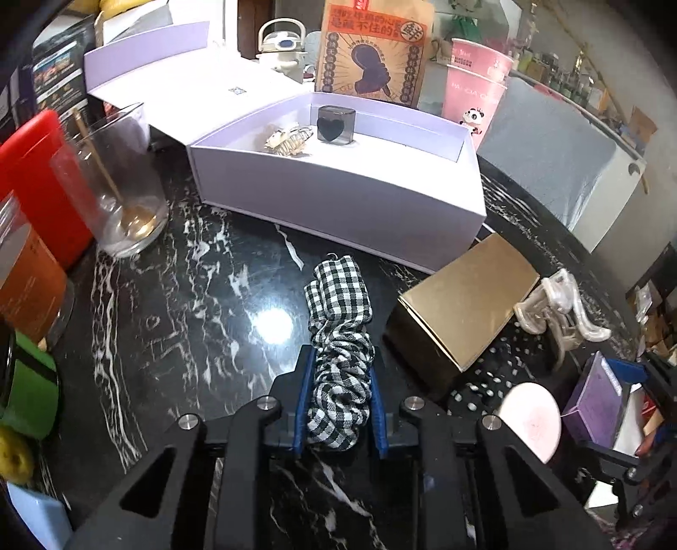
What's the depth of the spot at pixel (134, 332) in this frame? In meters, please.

About 0.128 m

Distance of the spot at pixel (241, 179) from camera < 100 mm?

No

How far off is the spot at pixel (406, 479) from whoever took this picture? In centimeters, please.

About 9.7 cm

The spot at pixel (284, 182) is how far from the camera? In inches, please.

About 6.4 in

